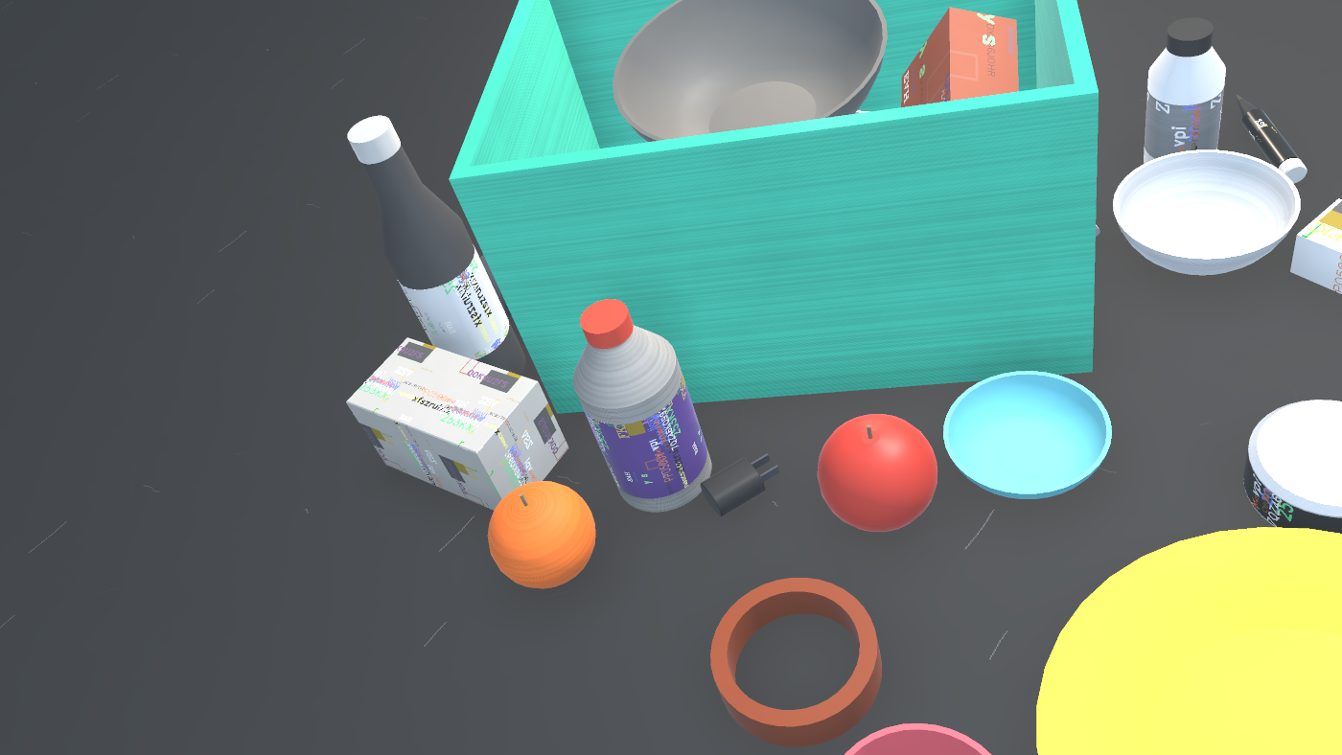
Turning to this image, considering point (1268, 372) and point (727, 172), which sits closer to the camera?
point (727, 172)

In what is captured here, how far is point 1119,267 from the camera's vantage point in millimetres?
839

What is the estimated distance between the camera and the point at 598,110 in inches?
38.16

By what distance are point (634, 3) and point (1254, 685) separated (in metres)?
0.626

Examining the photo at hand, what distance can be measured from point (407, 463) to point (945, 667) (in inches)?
16.07

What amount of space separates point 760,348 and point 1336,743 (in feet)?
1.317

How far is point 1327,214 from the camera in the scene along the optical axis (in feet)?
2.555

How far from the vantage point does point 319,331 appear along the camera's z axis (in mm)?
1013

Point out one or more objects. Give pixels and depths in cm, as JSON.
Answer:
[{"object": "box", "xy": [458, 423], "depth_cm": 78.5}, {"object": "bowl", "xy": [1028, 434], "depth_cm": 75.1}]

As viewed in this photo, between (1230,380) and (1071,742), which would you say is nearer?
(1071,742)

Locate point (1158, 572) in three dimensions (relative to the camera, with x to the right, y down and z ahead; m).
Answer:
(0.271, 0.109, 0.649)

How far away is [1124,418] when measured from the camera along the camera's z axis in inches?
29.40

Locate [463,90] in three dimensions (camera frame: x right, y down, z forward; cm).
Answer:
(-22.2, -30.7, 124.6)

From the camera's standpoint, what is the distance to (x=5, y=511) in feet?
3.111

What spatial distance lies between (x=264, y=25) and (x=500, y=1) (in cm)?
33.8

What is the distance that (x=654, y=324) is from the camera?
79.3 centimetres

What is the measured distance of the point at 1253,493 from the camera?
2.205ft
